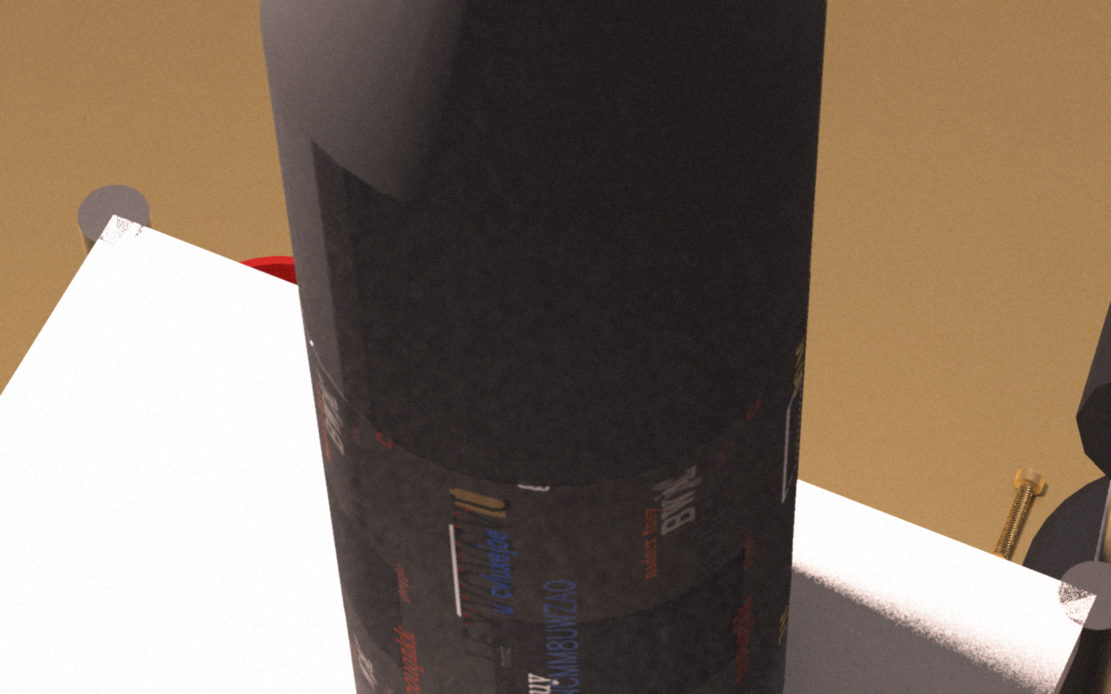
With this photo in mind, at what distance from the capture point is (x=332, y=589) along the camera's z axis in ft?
2.684

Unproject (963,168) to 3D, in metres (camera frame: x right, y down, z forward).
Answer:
(0.141, -0.062, 1.358)

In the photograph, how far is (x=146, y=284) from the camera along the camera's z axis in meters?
0.859

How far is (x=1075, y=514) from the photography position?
1246 millimetres

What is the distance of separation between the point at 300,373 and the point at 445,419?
20.9 centimetres

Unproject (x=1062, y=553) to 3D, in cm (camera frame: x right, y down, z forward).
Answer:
(16.0, 6.5, 123.9)

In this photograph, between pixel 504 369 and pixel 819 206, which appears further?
pixel 819 206

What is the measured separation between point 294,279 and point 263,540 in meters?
0.436

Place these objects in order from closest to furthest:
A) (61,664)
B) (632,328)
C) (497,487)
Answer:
(632,328)
(497,487)
(61,664)

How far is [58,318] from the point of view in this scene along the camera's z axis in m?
0.854

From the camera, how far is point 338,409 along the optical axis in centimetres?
66.9

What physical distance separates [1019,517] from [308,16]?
719mm

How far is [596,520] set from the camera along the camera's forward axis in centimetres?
66.2

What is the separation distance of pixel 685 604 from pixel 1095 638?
0.473 feet

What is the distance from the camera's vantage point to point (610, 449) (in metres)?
0.644

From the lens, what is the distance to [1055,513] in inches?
49.17

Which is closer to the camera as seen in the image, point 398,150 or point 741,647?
point 398,150
